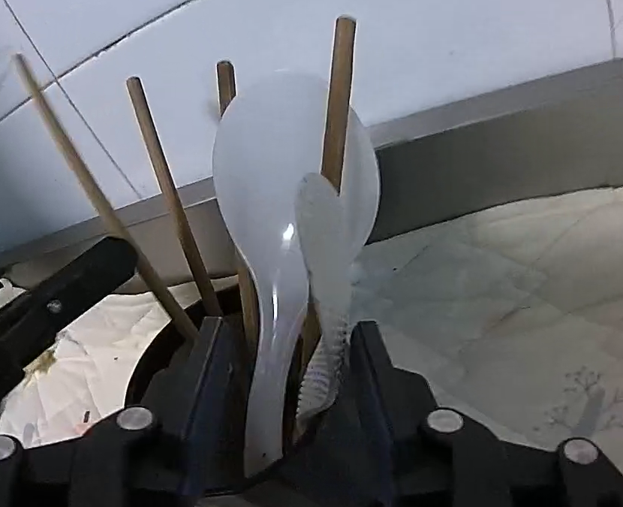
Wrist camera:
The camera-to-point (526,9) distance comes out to eight inches.
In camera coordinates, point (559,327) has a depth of nine inches.
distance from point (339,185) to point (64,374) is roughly fifteen inches
